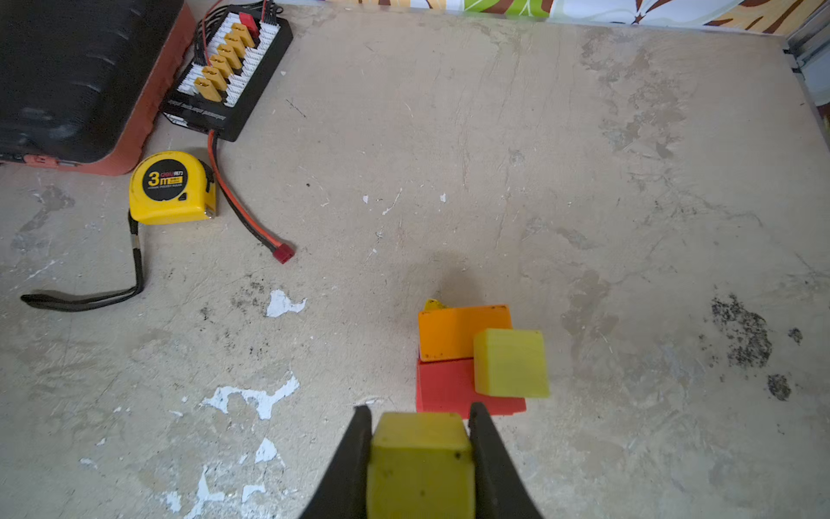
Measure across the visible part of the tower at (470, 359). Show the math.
Real size ≈ 6.8 cm
Edge pixels: (419, 357), (545, 362)
Size in the image = √((545 - 419)² + (362 - 357)²) = 126 px
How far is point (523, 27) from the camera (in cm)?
34.4
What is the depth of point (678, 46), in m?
0.35
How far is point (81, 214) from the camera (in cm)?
25.1
